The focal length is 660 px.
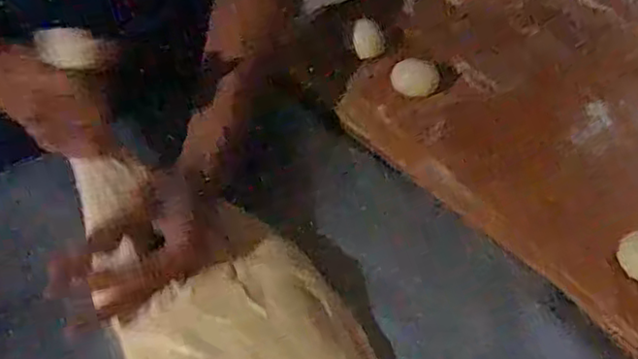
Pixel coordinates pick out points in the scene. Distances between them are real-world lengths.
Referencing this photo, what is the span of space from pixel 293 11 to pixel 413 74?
0.136 m

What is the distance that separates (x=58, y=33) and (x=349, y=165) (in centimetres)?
27.2

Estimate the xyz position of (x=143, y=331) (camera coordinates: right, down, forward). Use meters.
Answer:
(-0.123, 0.107, 0.476)

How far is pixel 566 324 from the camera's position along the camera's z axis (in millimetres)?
522

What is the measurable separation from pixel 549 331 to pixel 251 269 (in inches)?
9.51

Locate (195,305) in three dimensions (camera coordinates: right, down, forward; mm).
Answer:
(-88, 90, 478)

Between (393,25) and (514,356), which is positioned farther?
(393,25)

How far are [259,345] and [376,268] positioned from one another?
0.139 meters

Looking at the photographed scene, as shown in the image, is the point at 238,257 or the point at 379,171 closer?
the point at 238,257

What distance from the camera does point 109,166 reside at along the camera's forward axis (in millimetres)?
544

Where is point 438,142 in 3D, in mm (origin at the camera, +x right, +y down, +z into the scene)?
(118, -37, 645)

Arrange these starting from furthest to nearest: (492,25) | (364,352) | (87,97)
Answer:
(492,25) → (87,97) → (364,352)

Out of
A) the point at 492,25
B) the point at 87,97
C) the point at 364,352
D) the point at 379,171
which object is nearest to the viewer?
the point at 364,352

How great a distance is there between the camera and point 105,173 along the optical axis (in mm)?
541

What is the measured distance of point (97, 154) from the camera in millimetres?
546

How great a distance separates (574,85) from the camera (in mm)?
682

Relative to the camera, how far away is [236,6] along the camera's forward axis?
62.6 centimetres

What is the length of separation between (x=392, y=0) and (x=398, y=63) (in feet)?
0.217

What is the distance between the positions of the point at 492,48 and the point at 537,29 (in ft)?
0.166

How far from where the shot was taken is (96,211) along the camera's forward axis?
53.4 cm

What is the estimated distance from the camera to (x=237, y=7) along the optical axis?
0.627 m

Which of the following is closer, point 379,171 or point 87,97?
point 87,97

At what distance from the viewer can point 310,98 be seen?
0.651m
